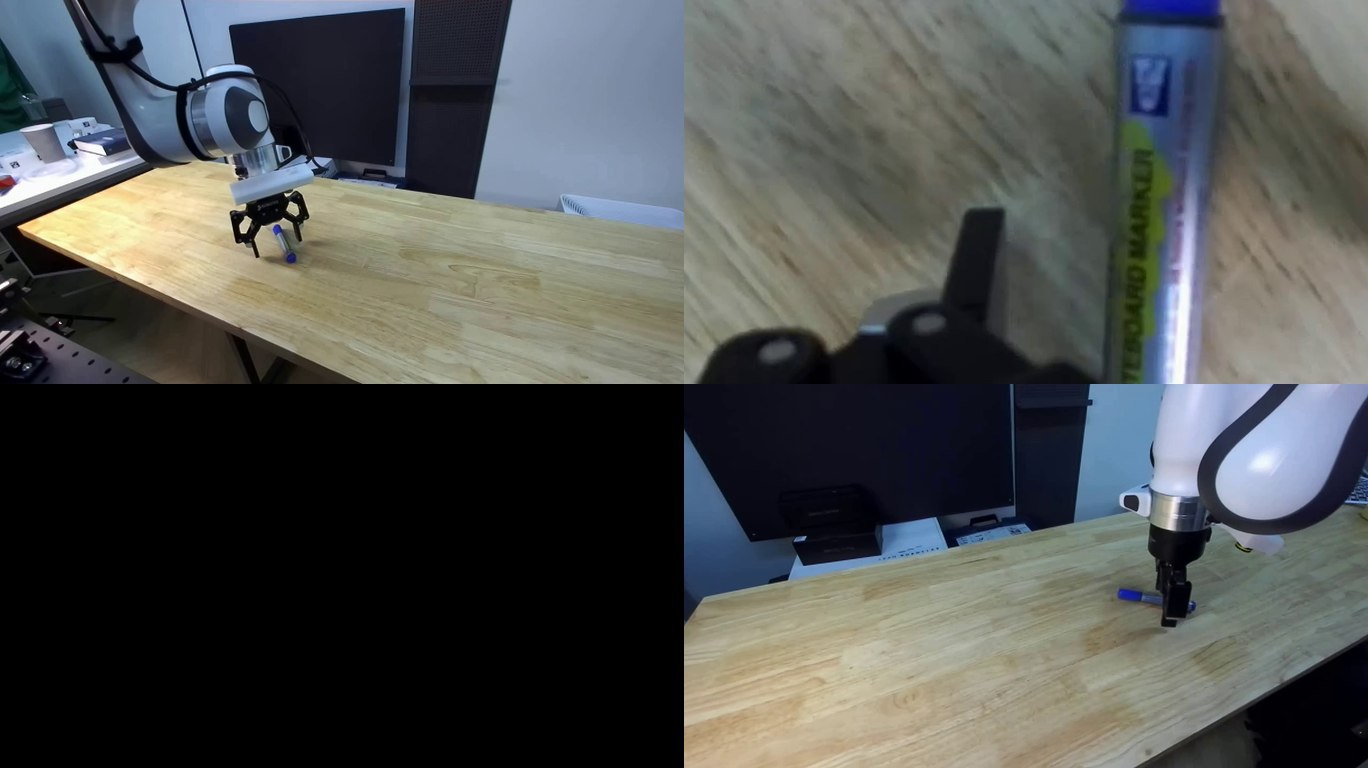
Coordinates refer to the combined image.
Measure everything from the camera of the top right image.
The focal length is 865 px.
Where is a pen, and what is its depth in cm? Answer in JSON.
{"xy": [1168, 184], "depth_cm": 15.4}
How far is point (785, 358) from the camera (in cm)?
10.6
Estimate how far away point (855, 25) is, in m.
0.16
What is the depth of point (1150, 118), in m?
0.15
